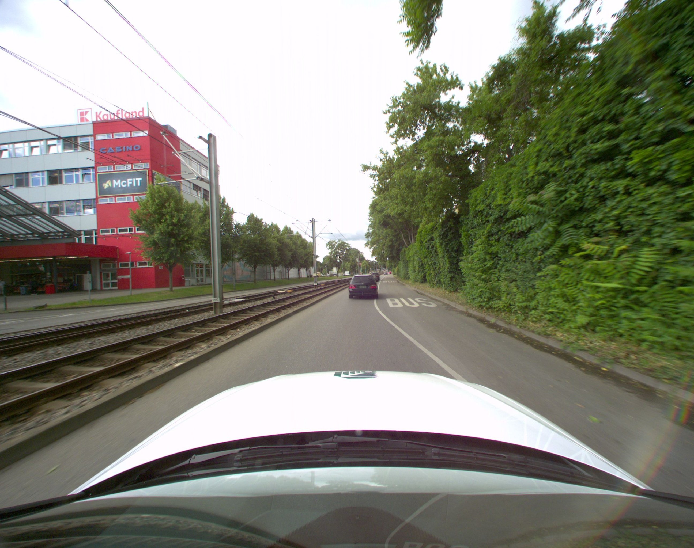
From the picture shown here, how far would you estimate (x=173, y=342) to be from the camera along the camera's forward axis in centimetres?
622

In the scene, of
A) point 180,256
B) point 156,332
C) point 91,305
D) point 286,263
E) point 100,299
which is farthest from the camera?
point 286,263

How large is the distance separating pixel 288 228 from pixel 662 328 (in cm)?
6627

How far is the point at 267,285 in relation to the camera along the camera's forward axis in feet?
159

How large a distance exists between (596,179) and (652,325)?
248 centimetres

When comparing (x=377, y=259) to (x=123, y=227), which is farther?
(x=377, y=259)

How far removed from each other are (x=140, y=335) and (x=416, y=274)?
78.6ft

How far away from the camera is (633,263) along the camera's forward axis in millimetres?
3983

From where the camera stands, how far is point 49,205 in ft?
116

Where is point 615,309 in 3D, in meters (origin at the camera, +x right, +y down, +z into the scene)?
(4.33, 0.59, 4.26)

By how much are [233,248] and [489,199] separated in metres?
33.6

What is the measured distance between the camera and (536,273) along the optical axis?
242 inches

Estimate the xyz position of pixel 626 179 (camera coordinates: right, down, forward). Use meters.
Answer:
(4.31, -1.44, 4.08)

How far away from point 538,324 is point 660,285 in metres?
2.43

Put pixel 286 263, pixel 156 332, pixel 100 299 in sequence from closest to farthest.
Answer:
pixel 156 332 < pixel 100 299 < pixel 286 263

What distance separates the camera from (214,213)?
36.2 feet

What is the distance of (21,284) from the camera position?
28633 millimetres

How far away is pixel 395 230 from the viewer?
153 feet

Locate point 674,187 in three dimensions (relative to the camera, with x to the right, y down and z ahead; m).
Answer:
(4.42, -1.15, 3.56)

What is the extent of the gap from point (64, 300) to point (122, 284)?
41.7 ft

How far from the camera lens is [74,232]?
28.9m

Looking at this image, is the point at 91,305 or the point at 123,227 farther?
the point at 123,227

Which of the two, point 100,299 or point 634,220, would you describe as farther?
point 100,299
